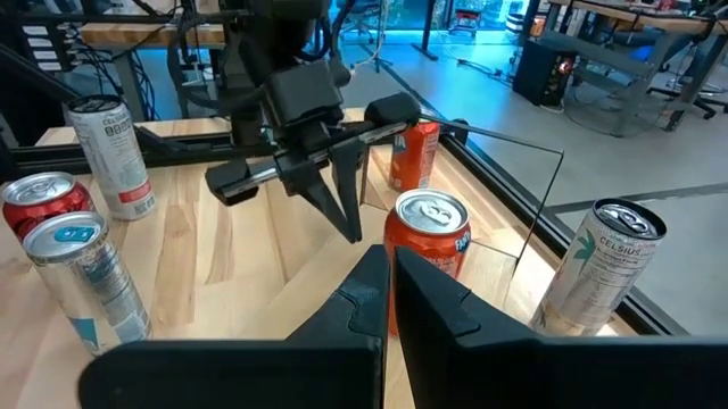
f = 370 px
Taking depth into account, the spot at <67, 153> and the spot at <718, 165> are 3.63 m apart.
Seen from the camera, the Fanta can at pixel <427, 245> lies at a depth of 0.24 m.
Going straight from the spot at <477, 64> to the Fanta can at pixel <427, 245> covers 4.51 m.
The depth of the spot at <476, 284> is 0.38 m.
Looking at the spot at <718, 165> and the spot at <67, 153>, what sits nearer the lens is the spot at <67, 153>.
